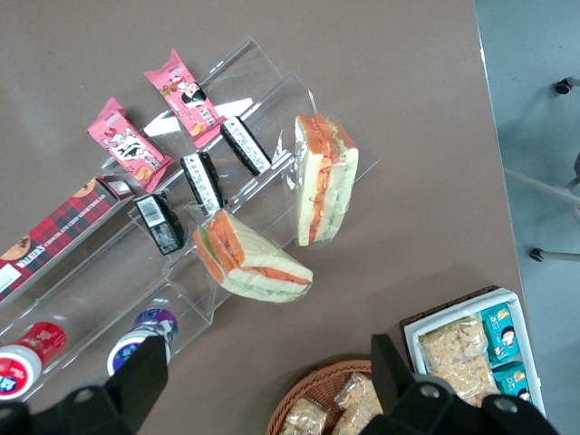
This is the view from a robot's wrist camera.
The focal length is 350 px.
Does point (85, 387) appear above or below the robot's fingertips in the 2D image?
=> In the 2D image, point (85, 387) is below the robot's fingertips.
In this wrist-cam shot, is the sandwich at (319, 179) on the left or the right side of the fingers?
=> To grasp the sandwich at (319, 179), the jaws have to slide right.
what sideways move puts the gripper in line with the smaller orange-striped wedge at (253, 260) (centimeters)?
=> For the fingers to line up with the smaller orange-striped wedge at (253, 260), the hand should shift 2.8 cm left.
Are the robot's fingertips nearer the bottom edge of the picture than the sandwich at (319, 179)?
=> Yes.
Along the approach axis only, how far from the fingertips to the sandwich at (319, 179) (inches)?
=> In the pointing direction, the distance still to close between the jaws and the sandwich at (319, 179) is 7.3 in.
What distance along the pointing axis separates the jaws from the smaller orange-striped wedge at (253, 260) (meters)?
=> Ignoring sideways offset, the smaller orange-striped wedge at (253, 260) is ahead of the fingertips along the gripper's axis by 0.166 m.
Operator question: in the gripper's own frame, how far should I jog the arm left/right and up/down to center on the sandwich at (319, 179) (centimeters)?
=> To center the sandwich at (319, 179) on the tool axis, the gripper moves 3.3 cm right and 6.6 cm up.
